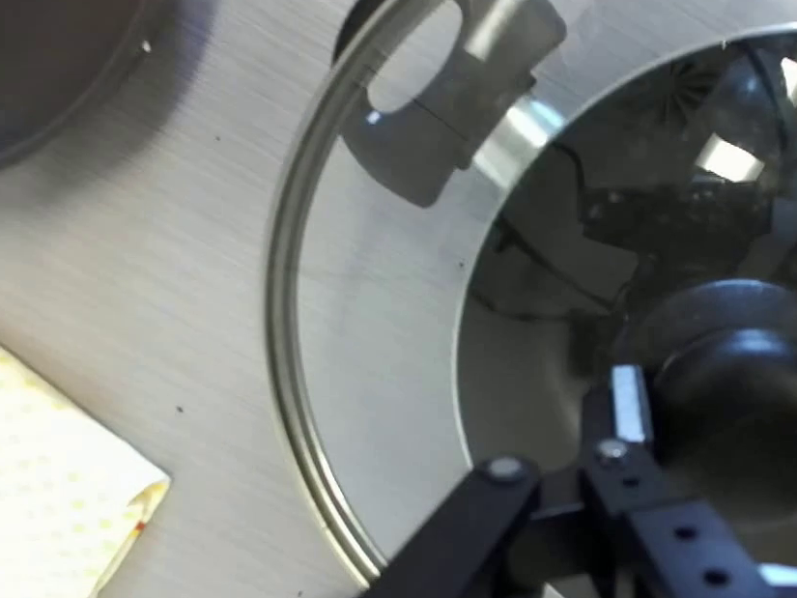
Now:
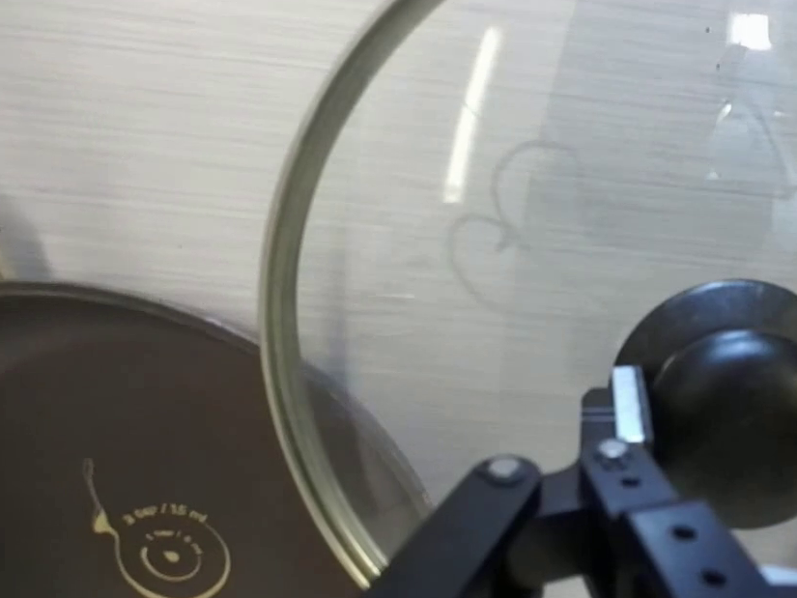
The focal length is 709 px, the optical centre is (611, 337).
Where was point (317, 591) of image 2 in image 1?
out of view
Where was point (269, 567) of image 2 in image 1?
out of view
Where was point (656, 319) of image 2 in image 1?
moved
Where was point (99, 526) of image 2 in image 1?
out of view
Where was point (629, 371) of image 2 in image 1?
moved
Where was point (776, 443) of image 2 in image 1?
moved
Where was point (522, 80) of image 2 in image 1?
out of view
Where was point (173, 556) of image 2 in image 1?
out of view
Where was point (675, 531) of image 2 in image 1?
on the gripper
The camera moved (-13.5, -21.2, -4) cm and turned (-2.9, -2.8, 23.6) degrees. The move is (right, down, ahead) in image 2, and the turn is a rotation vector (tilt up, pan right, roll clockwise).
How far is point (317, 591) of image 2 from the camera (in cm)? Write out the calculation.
Same point in image 1: out of view, so can't triangulate
Estimated depth ≈ 36.9 cm
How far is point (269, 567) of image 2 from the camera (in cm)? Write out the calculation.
Same point in image 1: out of view, so can't triangulate
Estimated depth ≈ 36.3 cm
